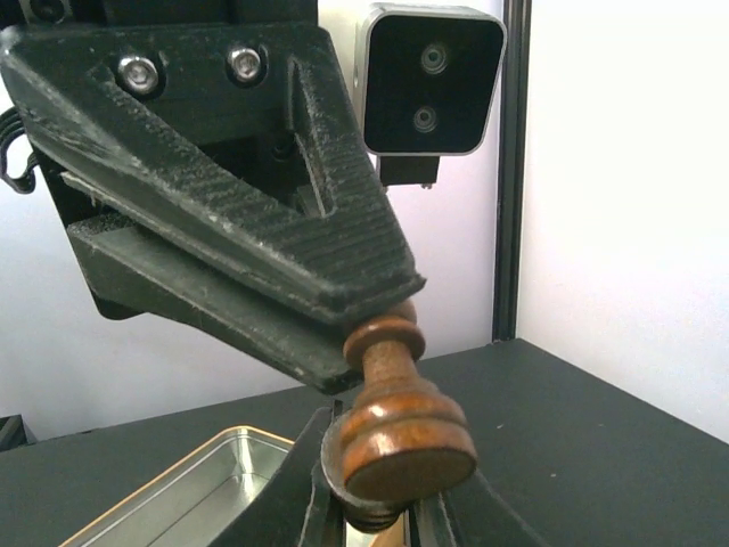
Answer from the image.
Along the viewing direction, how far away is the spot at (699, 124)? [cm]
That's 46.8 centimetres.
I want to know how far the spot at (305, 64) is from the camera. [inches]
Depth: 3.7 inches.
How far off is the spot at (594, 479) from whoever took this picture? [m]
It's roughly 0.408 metres from the lens.
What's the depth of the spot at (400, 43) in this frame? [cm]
Close to 12.7 centimetres.
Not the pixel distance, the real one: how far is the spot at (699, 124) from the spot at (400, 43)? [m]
About 0.497 metres apart.
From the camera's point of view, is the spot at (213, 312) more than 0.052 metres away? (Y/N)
Y.
